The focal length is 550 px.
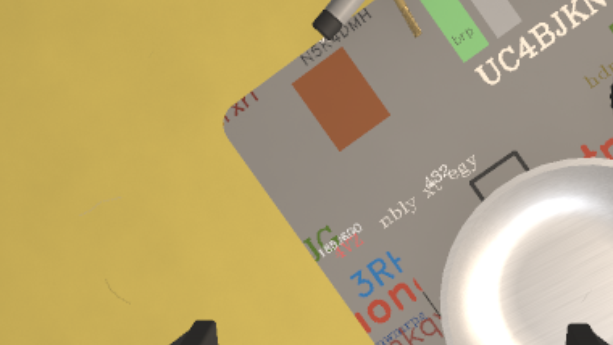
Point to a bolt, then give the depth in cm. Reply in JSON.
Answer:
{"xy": [400, 4], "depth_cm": 24.1}

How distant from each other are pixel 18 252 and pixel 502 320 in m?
0.233

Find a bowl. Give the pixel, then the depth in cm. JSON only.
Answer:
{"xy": [591, 271], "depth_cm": 23.1}

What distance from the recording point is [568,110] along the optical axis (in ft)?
0.767

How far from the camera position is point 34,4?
0.918ft

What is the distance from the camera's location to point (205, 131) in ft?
0.875

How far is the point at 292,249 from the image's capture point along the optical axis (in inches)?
10.29

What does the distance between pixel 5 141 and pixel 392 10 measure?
194mm

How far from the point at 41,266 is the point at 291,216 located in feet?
0.410

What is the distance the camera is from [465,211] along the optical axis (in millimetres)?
245

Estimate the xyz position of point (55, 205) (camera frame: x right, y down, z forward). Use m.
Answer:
(-0.118, 0.016, 0.283)

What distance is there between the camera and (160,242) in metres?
0.274

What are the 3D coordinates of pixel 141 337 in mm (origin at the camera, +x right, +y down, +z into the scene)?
(-78, 80, 278)

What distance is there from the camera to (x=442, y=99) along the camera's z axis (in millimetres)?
244

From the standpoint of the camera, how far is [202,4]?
0.264m
